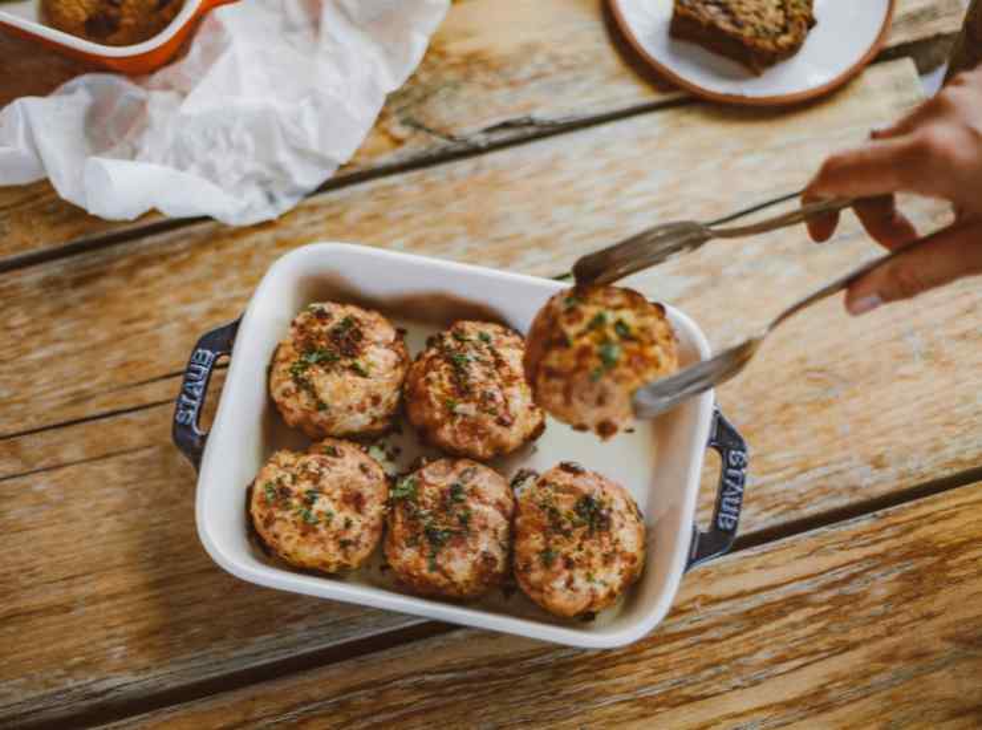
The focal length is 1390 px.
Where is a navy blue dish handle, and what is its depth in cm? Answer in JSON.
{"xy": [725, 494], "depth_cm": 75.2}
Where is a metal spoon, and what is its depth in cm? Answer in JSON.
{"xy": [738, 353], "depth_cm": 62.3}
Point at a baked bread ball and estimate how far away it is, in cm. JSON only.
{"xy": [597, 355], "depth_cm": 64.5}
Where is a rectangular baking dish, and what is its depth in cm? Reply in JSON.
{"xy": [433, 311], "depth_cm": 84.2}
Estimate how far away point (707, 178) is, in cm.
90.8
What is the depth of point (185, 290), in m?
0.88
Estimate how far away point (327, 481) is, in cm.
77.2
